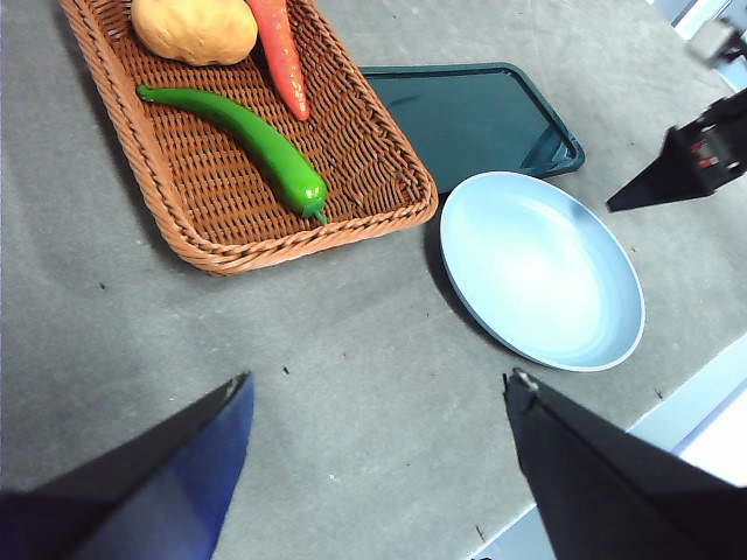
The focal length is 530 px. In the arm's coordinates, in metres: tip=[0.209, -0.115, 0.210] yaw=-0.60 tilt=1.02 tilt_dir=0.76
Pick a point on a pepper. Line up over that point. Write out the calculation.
Pepper: at (239, 131)
Going straight down, the gripper lands at: (262, 538)
Error right in the picture ≈ -0.058 m
Error up in the picture ≈ 0.260 m
Picture right, in the arm's axes = (cos(yaw), sin(yaw)) = (cos(-0.60), sin(-0.60)) = (0.825, -0.565)
Picture up, in the arm's axes = (-sin(yaw), cos(yaw)) = (0.565, 0.825)
Move = error right * picture right + error up * picture up = -0.058 * (0.825, -0.565) + 0.260 * (0.565, 0.825) = (0.099, 0.247) m
New position = tip + move = (0.209, -0.115) + (0.099, 0.247) = (0.308, 0.132) m
Distance to move = sqrt(0.099^2 + 0.247^2) = 0.266 m
Lined up before the move (within 0.02 m)? 0.266 >= 0.02, so no
